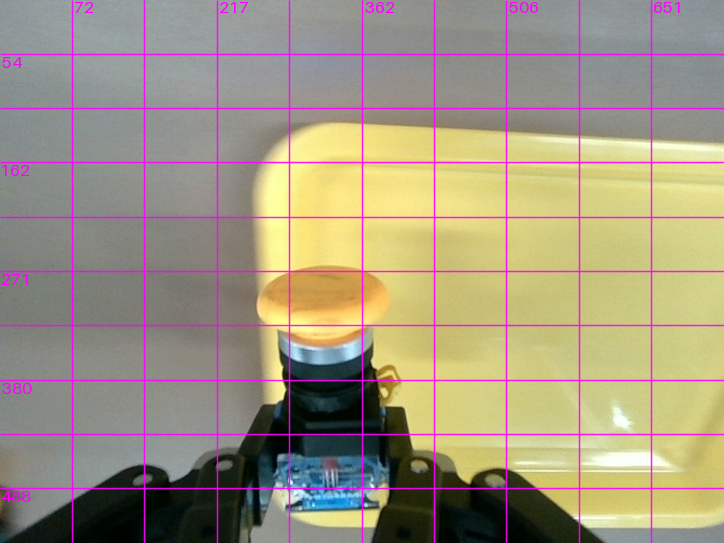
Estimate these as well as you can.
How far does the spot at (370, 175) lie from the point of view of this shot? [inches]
~9 inches
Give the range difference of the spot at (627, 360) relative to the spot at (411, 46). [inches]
~3 inches
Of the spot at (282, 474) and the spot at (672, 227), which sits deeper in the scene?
the spot at (672, 227)
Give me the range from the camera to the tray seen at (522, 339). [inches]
~11 inches
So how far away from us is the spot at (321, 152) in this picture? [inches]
~7 inches
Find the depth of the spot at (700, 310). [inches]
~10 inches
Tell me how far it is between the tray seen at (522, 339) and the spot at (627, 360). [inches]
~3 inches
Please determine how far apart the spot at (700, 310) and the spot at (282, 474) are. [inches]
~11 inches
